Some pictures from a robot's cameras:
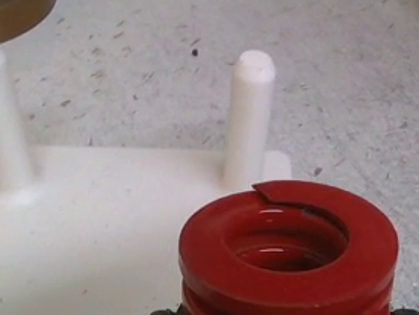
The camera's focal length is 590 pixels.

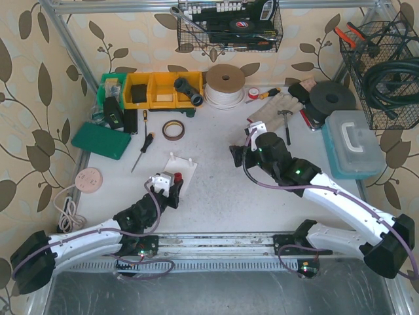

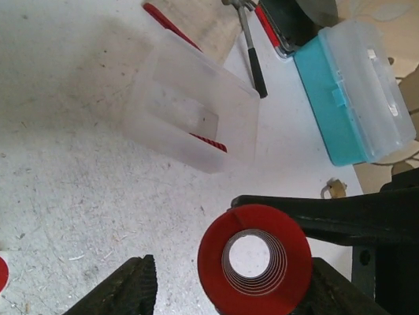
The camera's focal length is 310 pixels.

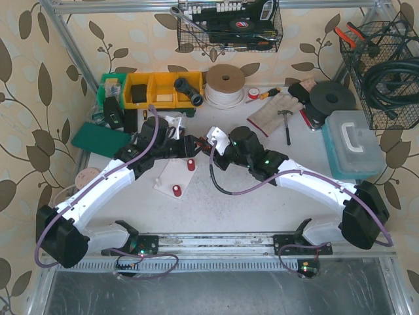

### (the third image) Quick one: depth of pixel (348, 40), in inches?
Maybe 21.2 in.

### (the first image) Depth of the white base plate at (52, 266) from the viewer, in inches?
It's 8.0 in away.

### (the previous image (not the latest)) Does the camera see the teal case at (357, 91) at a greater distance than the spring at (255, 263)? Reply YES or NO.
YES

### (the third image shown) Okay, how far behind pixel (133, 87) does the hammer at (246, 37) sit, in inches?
Roughly 5.3 in.

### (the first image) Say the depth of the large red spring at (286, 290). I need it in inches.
It's roughly 3.0 in from the lens.

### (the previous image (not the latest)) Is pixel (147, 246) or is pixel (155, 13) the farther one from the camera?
Pixel (155, 13) is deeper.

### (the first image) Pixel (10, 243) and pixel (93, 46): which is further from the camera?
It's pixel (93, 46).

